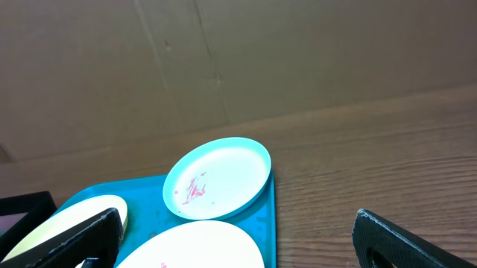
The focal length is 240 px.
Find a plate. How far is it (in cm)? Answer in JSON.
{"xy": [216, 179], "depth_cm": 41.3}
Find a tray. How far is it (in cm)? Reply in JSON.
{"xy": [151, 219], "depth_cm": 38.1}
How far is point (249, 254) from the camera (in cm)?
25.9
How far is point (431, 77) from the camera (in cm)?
51.8
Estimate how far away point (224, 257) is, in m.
0.28
